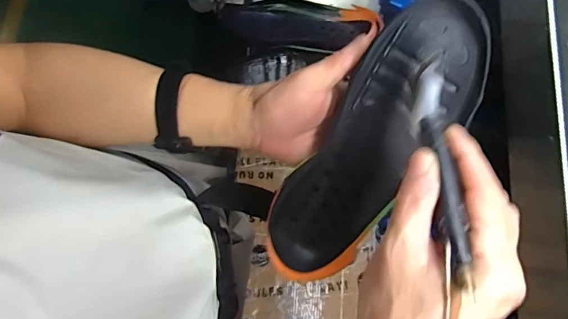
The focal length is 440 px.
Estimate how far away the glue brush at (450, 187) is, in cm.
27.0
